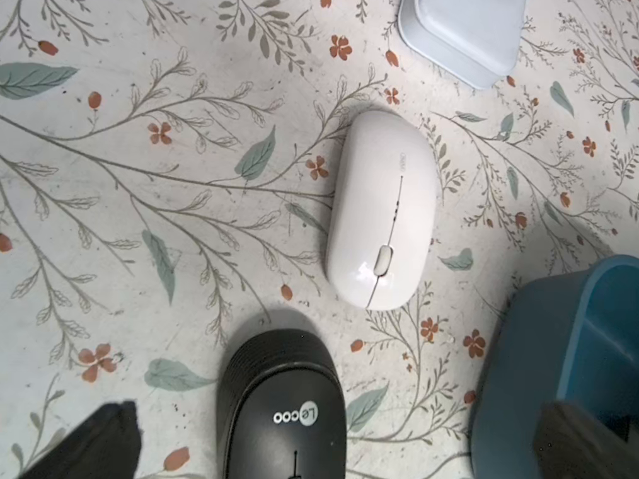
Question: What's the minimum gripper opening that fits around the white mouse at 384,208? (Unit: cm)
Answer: Somewhere near 5.8 centimetres.

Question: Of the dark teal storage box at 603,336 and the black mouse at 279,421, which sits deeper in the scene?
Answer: The dark teal storage box is farther.

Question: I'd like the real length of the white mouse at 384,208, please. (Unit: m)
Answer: Around 0.105 metres, longest side.

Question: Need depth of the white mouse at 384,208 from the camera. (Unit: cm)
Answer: Estimated at 23.0 centimetres.

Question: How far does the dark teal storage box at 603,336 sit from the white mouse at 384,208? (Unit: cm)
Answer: Best guess: 21.4 centimetres.

